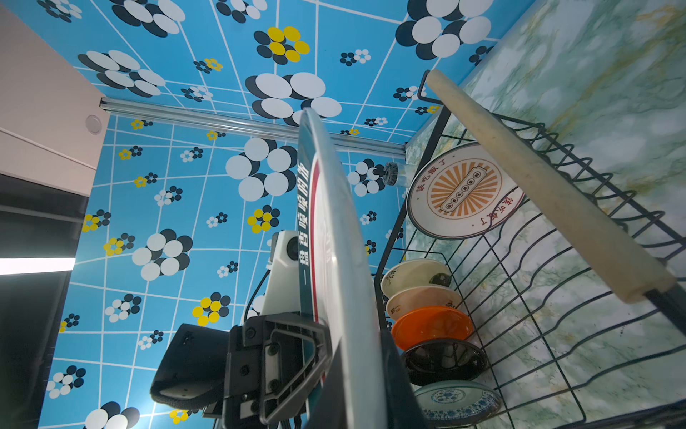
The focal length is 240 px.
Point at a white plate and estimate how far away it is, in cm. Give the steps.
Pixel: (413, 273)
Endpoints: (381, 281), (449, 269)
Span in the image = sqrt((449 - 381)^2 + (281 - 269)^2) = 69 px
True span ≈ 14.3 cm
Depth = focal length * true span / span in the image = 240 * 14.3 / 69 = 49.7 cm
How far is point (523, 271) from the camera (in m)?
0.361
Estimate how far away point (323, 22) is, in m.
0.462
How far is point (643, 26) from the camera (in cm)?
24.7
